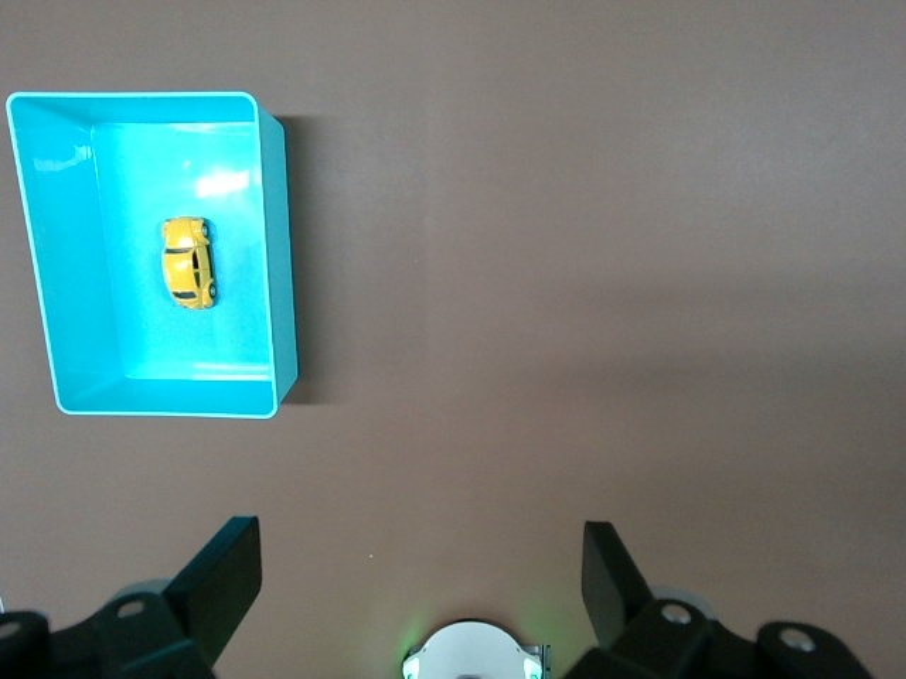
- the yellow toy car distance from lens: 61.0 centimetres
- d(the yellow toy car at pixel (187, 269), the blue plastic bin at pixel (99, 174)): 15.6 centimetres
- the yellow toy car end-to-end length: 10.4 centimetres
